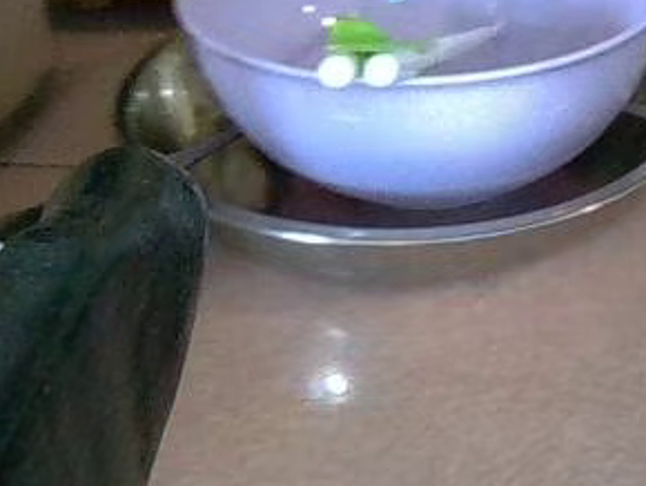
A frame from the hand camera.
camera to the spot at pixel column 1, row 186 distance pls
About 313 millimeters

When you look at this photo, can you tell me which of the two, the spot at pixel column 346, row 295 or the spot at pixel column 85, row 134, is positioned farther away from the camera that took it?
The spot at pixel column 85, row 134

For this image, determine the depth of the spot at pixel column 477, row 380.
About 221 millimeters

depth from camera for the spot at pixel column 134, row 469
About 84 millimeters

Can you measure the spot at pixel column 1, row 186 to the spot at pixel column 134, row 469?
About 249 millimeters

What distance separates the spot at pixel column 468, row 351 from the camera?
About 229 millimeters

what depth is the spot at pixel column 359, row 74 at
About 216 millimeters

